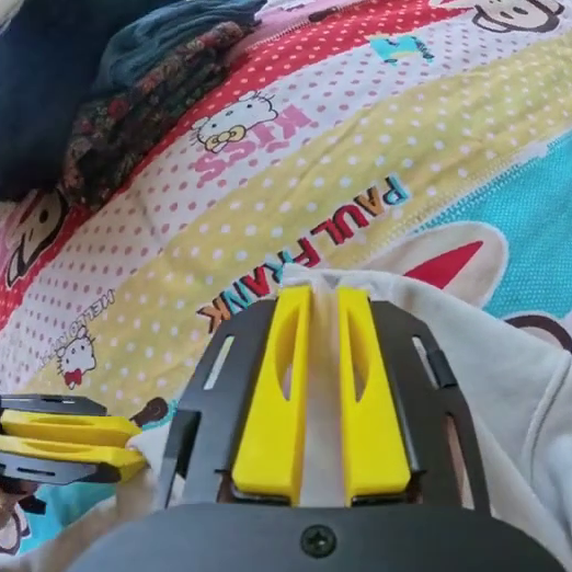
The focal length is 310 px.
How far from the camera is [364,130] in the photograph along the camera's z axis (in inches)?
9.06

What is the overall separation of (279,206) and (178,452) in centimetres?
19.1

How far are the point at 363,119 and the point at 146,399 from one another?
11.31 inches

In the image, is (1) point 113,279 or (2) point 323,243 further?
(1) point 113,279

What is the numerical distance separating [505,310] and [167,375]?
0.242m

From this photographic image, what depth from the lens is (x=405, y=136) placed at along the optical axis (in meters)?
0.218

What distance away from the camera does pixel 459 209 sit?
0.617 ft

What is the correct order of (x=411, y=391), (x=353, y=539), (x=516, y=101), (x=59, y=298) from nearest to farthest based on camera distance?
(x=353, y=539)
(x=411, y=391)
(x=516, y=101)
(x=59, y=298)

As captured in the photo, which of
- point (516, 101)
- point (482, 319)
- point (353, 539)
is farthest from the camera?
point (516, 101)

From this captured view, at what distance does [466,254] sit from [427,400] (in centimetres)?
14.4

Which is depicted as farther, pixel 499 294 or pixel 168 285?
pixel 168 285

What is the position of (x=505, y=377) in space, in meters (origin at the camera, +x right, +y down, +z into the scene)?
(0.120, 0.049, 0.136)

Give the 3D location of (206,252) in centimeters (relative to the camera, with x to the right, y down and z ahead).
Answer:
(-6.2, -2.6, 23.6)

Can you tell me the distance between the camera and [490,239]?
17.6cm

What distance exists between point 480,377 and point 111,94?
397 mm

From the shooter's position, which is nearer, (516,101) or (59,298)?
(516,101)

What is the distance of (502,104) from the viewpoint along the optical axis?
8.17 inches

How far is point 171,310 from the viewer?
23.2 cm

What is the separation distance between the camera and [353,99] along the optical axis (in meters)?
0.246

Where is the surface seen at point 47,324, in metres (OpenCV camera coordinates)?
(-0.267, 0.038, 0.285)

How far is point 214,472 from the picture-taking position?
0.196 feet

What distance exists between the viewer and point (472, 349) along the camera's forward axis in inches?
5.85

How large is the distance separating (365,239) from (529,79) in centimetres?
26.7
